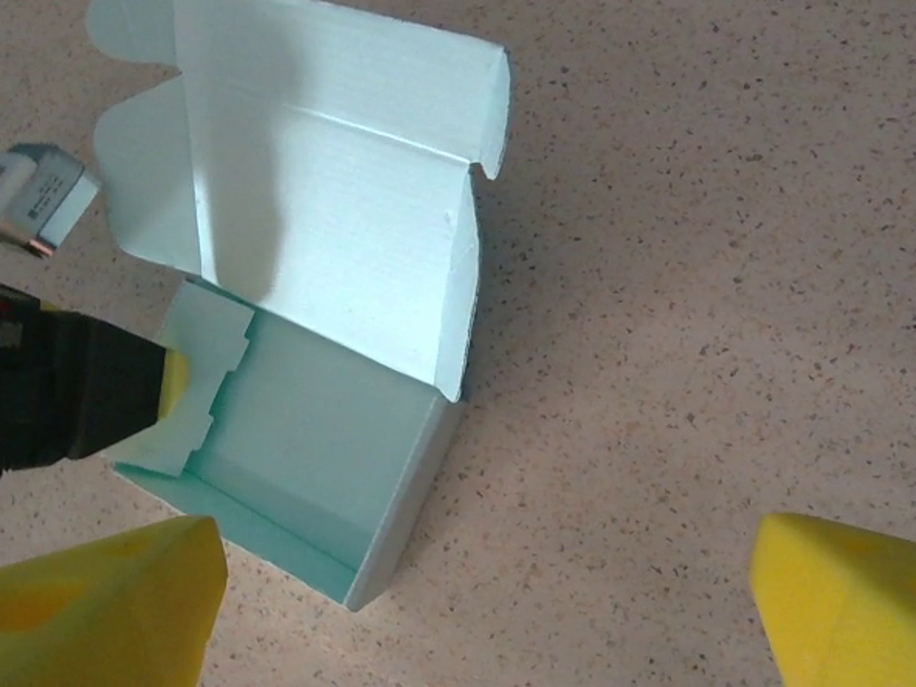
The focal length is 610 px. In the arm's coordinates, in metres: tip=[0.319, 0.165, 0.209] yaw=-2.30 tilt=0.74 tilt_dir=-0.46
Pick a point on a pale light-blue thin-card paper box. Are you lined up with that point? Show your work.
Pale light-blue thin-card paper box: at (293, 171)
Going straight down, the gripper lands at: (588, 496)
Gap right in the picture: about -0.110 m
Gap up in the picture: about 0.138 m
Picture right, in the arm's axes = (cos(yaw), sin(yaw)) = (cos(-2.30), sin(-2.30)) = (-0.666, -0.746)
Picture up, in the arm's axes = (-sin(yaw), cos(yaw)) = (0.746, -0.666)
Move = gap right * picture right + gap up * picture up = -0.110 * (-0.666, -0.746) + 0.138 * (0.746, -0.666) = (0.176, -0.010) m
New position = tip + move = (0.319, 0.165) + (0.176, -0.010) = (0.495, 0.155) m
Distance to move = sqrt(0.176^2 + (-0.010)^2) = 0.176 m
Lined up (within 0.02 m)? 0.176 >= 0.02, so no
